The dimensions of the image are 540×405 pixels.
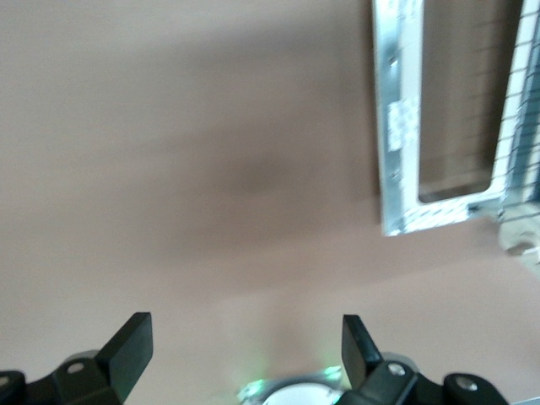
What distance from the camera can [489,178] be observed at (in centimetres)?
38.3

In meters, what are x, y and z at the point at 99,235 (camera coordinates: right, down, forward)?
(-0.213, 0.040, 0.393)

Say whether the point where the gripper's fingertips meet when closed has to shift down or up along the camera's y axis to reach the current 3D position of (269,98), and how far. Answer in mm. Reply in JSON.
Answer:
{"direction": "up", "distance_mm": 161}

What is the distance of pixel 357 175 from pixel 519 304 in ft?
1.322

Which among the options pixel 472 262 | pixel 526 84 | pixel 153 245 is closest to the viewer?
pixel 526 84

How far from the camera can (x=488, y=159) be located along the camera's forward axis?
40.0 cm

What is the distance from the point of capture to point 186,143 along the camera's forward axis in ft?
1.138

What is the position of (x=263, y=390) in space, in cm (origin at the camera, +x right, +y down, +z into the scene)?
(-1.9, 34.2, 58.9)

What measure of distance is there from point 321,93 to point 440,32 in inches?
5.09

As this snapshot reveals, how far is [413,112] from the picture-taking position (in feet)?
1.056

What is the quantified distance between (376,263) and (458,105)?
9.01 inches

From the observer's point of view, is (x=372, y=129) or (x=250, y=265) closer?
(x=372, y=129)

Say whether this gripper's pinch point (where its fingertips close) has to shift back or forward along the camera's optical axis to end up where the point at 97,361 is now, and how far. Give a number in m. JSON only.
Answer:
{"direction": "back", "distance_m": 0.052}

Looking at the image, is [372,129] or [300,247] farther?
[300,247]

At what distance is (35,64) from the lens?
294mm

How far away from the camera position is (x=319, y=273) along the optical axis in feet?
1.512

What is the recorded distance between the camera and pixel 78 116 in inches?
12.65

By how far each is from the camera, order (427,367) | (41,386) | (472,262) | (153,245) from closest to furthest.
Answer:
(41,386)
(153,245)
(472,262)
(427,367)

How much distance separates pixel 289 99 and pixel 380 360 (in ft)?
0.930

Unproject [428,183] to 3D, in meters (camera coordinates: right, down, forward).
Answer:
(0.195, -0.025, 0.408)

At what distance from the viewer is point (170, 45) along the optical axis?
298 millimetres

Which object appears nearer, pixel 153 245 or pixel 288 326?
pixel 153 245

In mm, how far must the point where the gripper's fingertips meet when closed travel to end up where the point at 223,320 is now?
362

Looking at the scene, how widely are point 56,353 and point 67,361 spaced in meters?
0.510

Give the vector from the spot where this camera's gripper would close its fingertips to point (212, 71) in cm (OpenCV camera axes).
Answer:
(-5.0, -18.1, 15.8)

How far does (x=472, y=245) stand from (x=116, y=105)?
1.622 feet

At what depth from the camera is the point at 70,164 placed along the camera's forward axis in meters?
0.345
